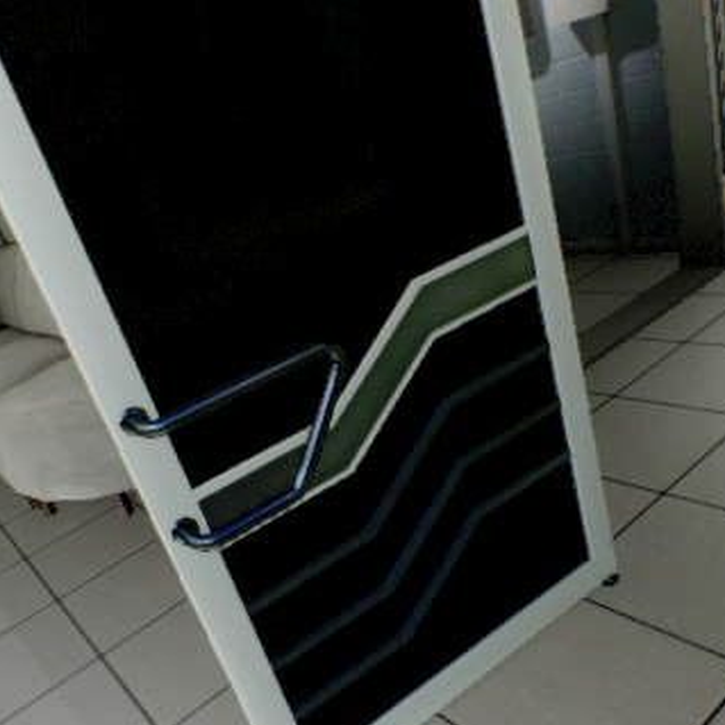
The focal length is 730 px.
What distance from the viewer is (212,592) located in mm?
1273

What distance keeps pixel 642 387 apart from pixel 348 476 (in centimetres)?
180

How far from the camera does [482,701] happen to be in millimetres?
1637

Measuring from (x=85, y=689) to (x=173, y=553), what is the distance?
1.17 meters

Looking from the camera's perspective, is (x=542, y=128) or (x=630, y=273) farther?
(x=542, y=128)

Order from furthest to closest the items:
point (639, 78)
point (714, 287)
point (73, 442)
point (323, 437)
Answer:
point (639, 78) > point (714, 287) > point (73, 442) > point (323, 437)

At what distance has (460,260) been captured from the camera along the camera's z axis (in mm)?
1492

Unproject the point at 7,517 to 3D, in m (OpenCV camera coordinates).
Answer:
(-1.76, 0.78, 3.45)

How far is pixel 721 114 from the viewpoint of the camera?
3.53 metres

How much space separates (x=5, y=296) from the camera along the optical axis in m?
4.59

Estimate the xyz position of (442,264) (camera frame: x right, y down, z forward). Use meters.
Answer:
(0.15, -0.18, 1.49)

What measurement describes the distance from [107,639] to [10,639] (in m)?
0.45

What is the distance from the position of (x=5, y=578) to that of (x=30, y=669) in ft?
2.48

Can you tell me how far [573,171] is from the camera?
4.51m

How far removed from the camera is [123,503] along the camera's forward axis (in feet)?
10.0

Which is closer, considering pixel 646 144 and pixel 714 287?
pixel 714 287

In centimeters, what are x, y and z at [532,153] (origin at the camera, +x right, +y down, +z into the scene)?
(34, -41, 155)

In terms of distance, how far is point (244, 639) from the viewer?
132 cm

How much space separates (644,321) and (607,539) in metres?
1.74

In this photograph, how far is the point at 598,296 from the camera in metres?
3.92

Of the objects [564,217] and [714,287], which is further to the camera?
[564,217]

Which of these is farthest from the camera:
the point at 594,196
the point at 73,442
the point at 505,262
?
the point at 594,196

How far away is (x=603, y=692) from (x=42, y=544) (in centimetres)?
244
